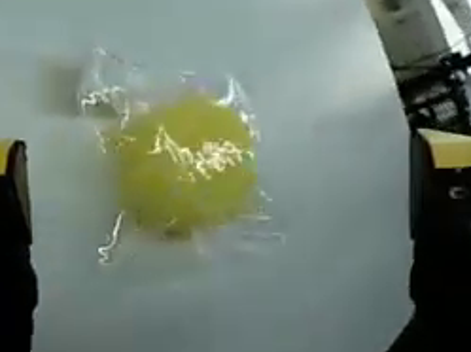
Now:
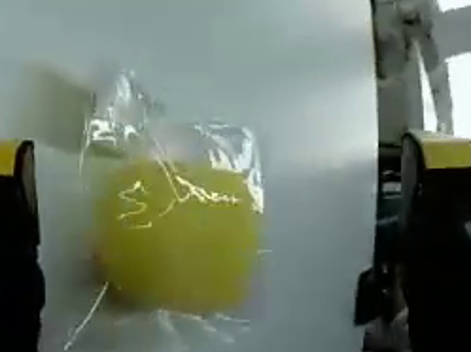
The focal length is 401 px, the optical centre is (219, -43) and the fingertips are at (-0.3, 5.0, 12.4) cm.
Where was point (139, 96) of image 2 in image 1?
[115, 61]
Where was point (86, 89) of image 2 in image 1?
[74, 66]
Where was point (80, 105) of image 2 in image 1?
[73, 78]
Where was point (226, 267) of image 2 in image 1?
[231, 187]
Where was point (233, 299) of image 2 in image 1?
[242, 212]
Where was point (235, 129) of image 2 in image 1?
[219, 76]
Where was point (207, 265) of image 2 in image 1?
[212, 188]
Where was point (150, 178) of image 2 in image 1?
[143, 124]
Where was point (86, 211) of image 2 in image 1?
[94, 159]
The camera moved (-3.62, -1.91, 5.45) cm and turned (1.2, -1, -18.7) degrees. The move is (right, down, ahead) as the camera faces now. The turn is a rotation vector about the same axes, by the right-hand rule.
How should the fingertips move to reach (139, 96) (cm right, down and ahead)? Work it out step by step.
In image 1: (115, 61)
Lens distortion: small
Corrected for the turn = (115, 61) rotated by (-1.2, 1, 18.7) degrees = (93, 32)
Disparity in y = 32 − 96 = -64 px
Pixels from centre = 32 − (-43) = 75 px
Depth = (focal length × move down − pixels from centre × move ahead) / disparity = (401 × (-1.91) − 75 × 5.45) / (-64) = (-765.91 − 408.75) / (-64) = -1174.66 / (-64) = 18.4 cm
Right of the camera ≈ -3.9 cm
Down from the camera ≈ 6.7 cm
From the fingertips = (right, down, depth) − fingertips = (-3.9, 6.7, 18.4) − (-0.3, 5.0, 12.4) = (-3.6, 1.7, 6.0) cm
Is that point where the fingertips would close? no
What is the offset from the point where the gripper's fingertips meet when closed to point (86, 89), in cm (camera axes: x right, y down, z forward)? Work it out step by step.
In image 1: (74, 66)
Lens distortion: too large to triangulate
Estimated depth ≈ 15.6 cm
Right of the camera ≈ -5.6 cm
Down from the camera ≈ 5.6 cm
From the fingertips = (right, down, depth) − fingertips = (-5.6, 5.6, 15.6) − (-0.3, 5.0, 12.4) = (-5.3, 0.6, 3.2) cm
Is that point where the fingertips would close? no
